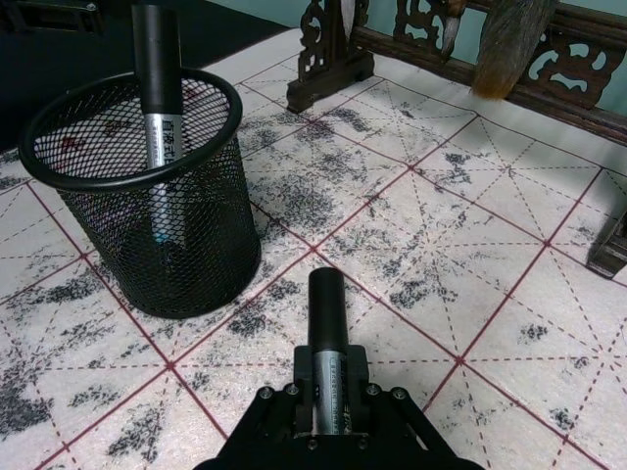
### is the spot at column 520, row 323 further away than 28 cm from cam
No.

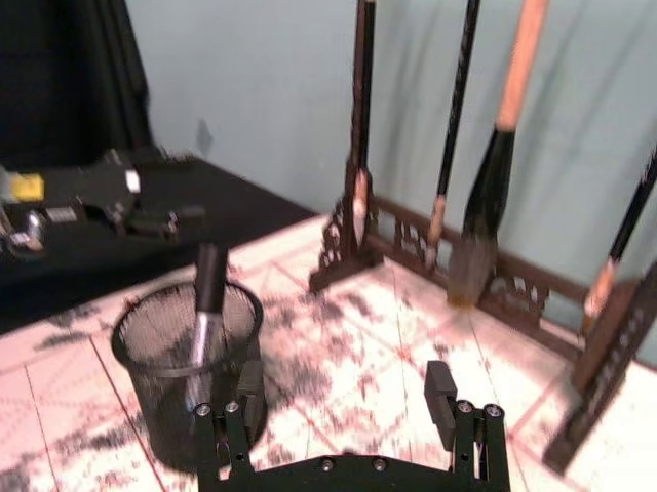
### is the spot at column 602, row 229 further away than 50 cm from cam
No.

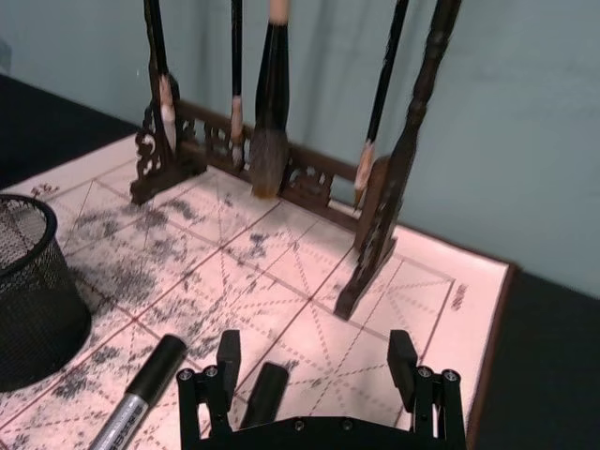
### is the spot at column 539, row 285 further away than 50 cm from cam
No.

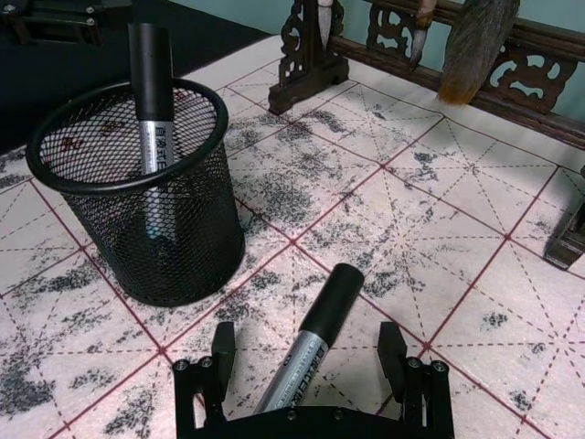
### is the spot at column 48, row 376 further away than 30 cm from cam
No.

